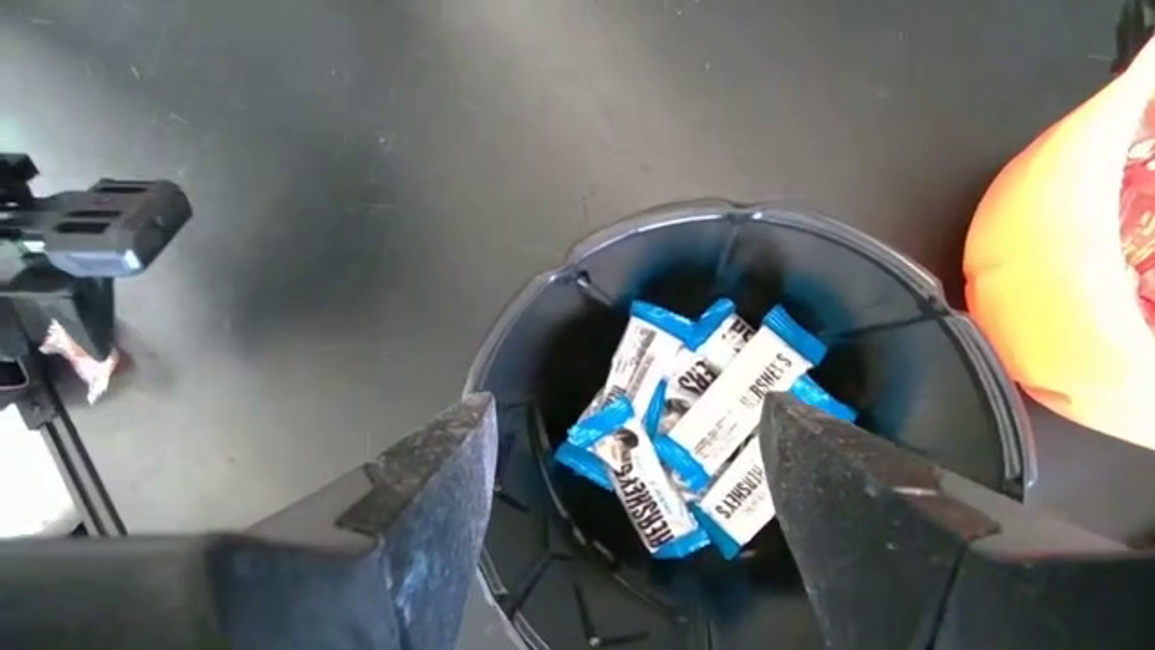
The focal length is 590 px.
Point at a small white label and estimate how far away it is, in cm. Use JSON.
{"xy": [711, 430], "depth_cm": 28.1}
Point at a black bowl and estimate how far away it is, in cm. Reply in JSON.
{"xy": [580, 585], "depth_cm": 23.1}
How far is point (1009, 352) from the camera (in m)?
0.253
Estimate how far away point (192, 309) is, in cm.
37.3
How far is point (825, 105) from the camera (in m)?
0.310
